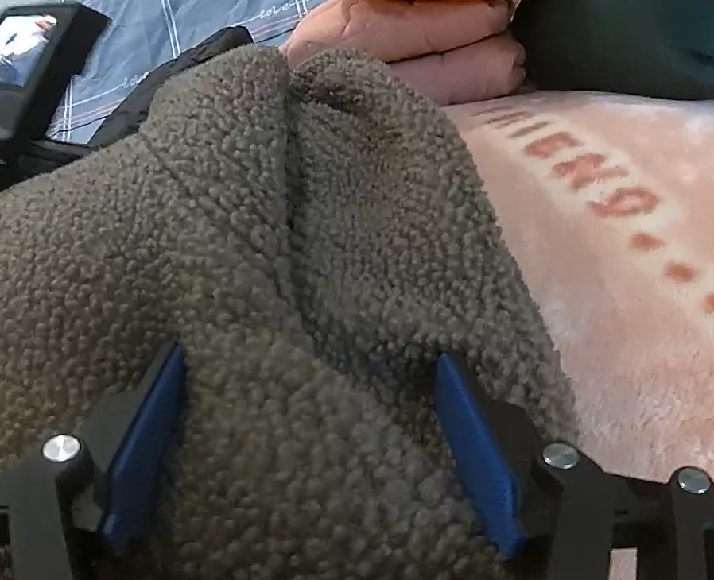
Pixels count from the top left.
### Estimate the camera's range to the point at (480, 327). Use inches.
roughly 4.8in

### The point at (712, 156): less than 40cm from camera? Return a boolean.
true

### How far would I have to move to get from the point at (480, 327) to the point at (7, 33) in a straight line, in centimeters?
roughly 29.9cm

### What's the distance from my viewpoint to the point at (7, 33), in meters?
roughly 0.207m

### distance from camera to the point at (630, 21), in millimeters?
roughly 254mm

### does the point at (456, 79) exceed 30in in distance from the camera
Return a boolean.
false

